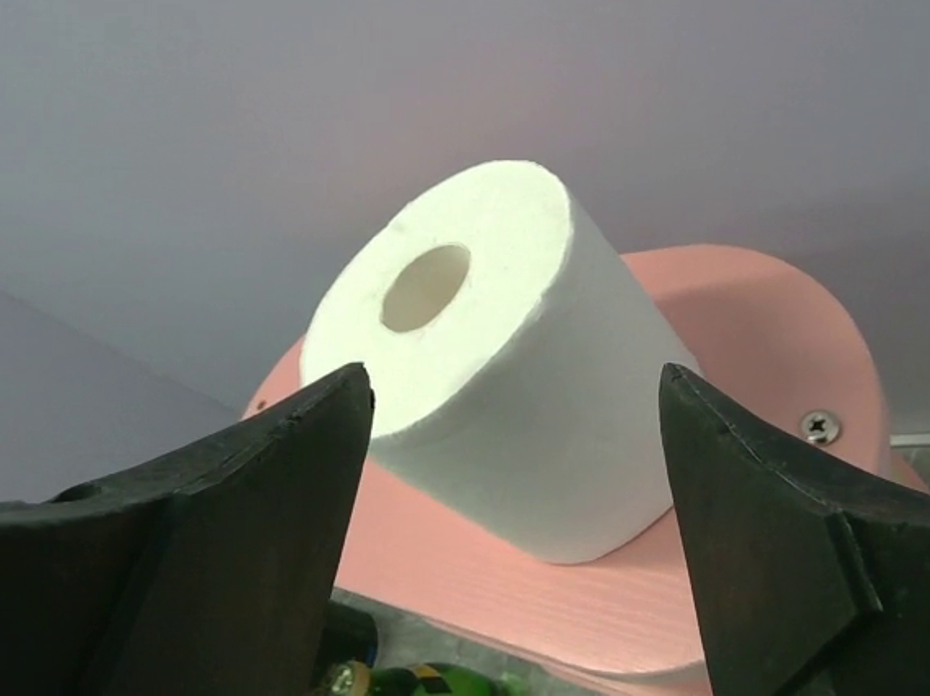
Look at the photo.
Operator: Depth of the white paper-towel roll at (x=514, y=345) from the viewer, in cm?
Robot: 16 cm
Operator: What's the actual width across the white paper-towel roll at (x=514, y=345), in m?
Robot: 0.09 m
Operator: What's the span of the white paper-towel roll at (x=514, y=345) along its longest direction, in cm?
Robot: 14 cm
